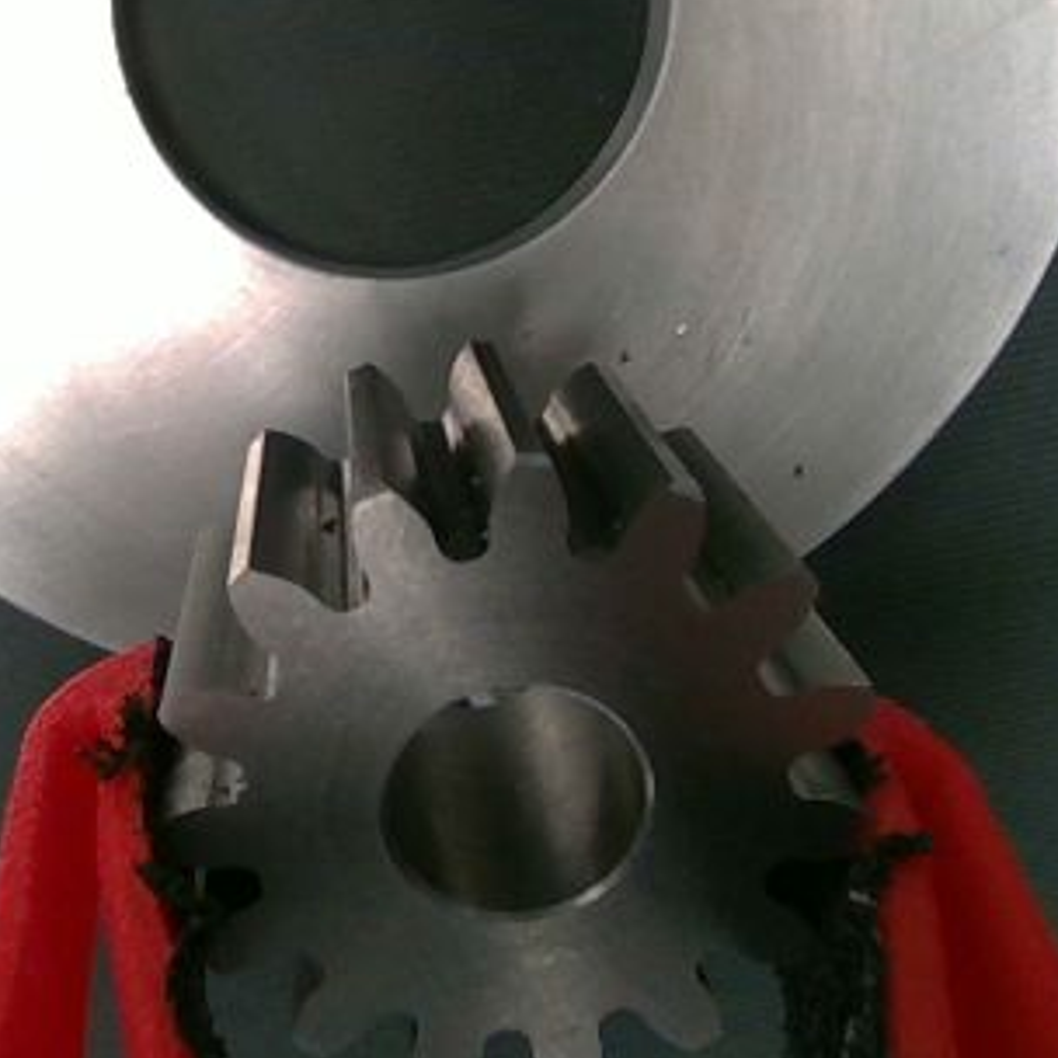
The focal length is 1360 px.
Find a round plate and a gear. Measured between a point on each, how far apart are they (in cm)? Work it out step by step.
Round plate: at (36, 353), depth ≈ 12.7 cm
Gear: at (454, 589), depth ≈ 7.5 cm
Offset across the image ≈ 3.8 cm
Depth offset = 12.7 - 7.5 = 5.2 cm
Straight-line distance = sqrt(offset across the image^2 + depth offset^2) = sqrt(3.8^2 + 5.2^2) = 6.4 cm
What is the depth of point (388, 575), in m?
0.075
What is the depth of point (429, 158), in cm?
13.0
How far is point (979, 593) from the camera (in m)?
0.147
